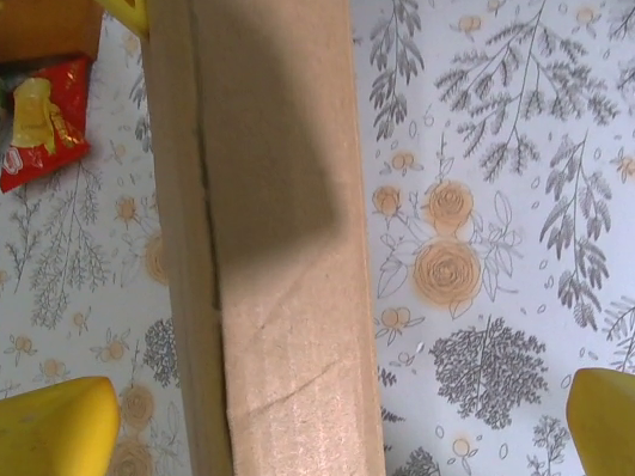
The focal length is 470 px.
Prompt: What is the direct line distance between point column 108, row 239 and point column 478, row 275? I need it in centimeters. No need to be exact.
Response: 27

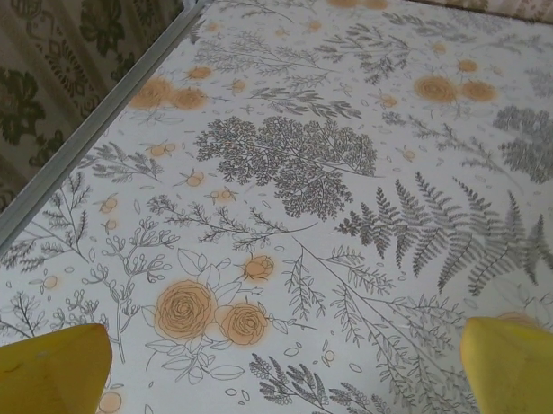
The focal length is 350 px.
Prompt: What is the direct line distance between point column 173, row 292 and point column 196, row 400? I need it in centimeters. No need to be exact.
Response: 7

